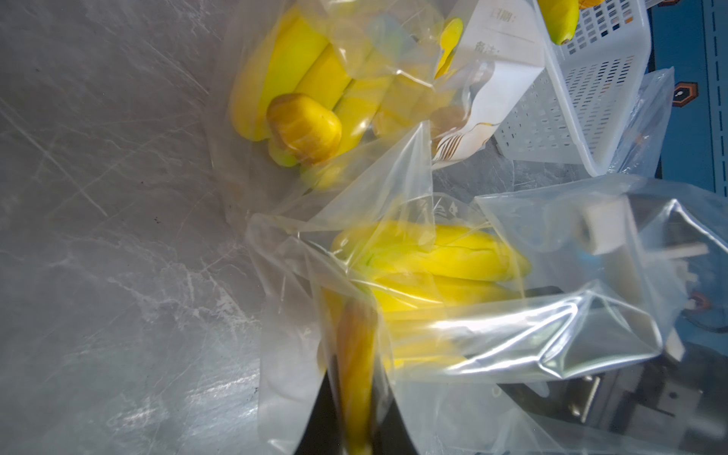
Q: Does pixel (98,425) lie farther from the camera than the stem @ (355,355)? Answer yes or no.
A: Yes
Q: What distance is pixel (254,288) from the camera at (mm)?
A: 199 mm
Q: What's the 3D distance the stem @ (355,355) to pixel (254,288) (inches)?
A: 5.7 in
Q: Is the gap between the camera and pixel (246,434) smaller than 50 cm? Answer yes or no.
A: Yes
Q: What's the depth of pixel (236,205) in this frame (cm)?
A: 19.3 cm
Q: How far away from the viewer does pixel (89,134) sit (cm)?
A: 15.4 cm
